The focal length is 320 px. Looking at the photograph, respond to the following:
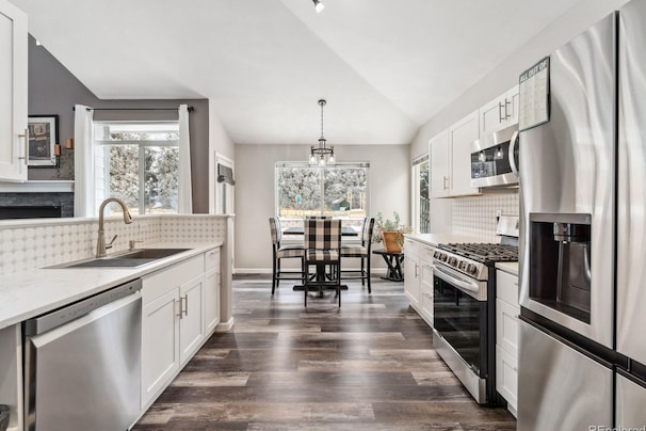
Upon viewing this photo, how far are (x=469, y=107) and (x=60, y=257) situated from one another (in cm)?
383

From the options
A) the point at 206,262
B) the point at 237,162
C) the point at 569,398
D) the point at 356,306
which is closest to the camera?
the point at 569,398

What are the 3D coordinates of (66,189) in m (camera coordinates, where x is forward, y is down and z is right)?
(4.36, -0.36, -3.50)

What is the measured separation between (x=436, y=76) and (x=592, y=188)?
3.04 meters

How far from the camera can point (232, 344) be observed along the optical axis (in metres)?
2.84

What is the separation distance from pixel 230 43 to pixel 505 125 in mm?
2897

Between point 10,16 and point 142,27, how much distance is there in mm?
2450

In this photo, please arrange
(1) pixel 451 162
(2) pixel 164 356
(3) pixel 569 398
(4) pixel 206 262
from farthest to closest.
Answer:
1. (1) pixel 451 162
2. (4) pixel 206 262
3. (2) pixel 164 356
4. (3) pixel 569 398

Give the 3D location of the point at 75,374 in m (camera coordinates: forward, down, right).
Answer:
(1.22, 0.60, -0.94)

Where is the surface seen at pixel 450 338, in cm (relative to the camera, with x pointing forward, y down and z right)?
(238, 89, 92)

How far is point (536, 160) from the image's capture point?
118 centimetres

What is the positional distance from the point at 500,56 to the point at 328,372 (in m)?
2.98

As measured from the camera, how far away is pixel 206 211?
4.49 meters

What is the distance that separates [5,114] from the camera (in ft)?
4.16

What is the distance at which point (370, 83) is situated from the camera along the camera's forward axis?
425 centimetres

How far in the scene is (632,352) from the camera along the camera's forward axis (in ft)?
2.81

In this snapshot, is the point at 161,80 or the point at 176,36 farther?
the point at 161,80

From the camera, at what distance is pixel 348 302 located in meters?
4.12

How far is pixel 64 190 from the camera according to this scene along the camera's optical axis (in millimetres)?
4359

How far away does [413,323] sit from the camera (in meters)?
3.35

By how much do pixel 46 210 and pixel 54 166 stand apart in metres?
0.62

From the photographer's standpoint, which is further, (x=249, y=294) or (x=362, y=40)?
(x=249, y=294)

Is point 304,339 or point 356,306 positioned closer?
point 304,339
